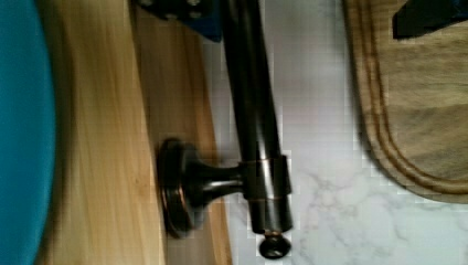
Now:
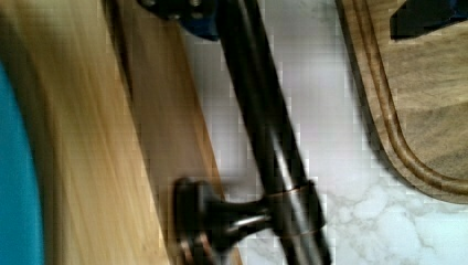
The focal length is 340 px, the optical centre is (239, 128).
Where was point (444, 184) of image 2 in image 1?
[423, 180]
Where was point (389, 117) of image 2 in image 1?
[377, 112]
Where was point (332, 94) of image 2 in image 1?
[330, 86]
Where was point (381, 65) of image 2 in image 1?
[376, 62]
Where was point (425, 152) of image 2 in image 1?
[408, 149]
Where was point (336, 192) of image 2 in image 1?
[321, 177]
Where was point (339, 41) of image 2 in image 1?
[341, 41]
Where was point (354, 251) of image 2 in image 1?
[333, 233]
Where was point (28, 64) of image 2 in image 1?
[60, 24]
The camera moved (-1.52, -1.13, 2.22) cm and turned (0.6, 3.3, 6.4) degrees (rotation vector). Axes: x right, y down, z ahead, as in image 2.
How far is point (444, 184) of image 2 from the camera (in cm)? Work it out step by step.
Same point in image 1: (423, 180)
Lens distortion: small
Without the rotation = (423, 180) rotated by (-0.6, -3.3, -6.4) degrees = (403, 163)
Disparity in x = 403 - 444 = -41 px
Pixels from centre = 403 - 239 = 164 px
Depth = (focal length · move right - pixels from centre · move ahead) / disparity = (340 · (-1.52) - 164 · 2.22) / (-41) = (-516.8 - 364.08) / (-41) = -880.88 / (-41) = 21.5 cm
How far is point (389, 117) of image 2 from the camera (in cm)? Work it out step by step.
Same point in image 1: (377, 112)
Lens distortion: small
Without the rotation = (377, 112) rotated by (-0.6, -3.3, -6.4) degrees = (352, 102)
Disparity in x = 352 - 389 = -37 px
Pixels from centre = 352 - 239 = 113 px
Depth = (focal length · move right - pixels from centre · move ahead) / disparity = (340 · (-1.52) - 113 · 2.22) / (-37) = (-516.8 - 250.86) / (-37) = -767.66 / (-37) = 20.7 cm
